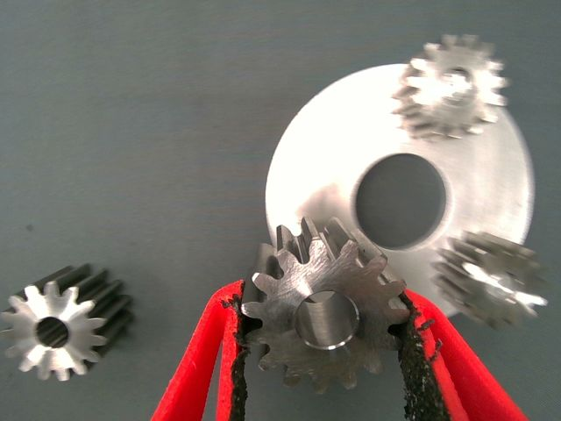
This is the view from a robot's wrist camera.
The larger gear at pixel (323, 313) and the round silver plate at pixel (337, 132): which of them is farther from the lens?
round silver plate
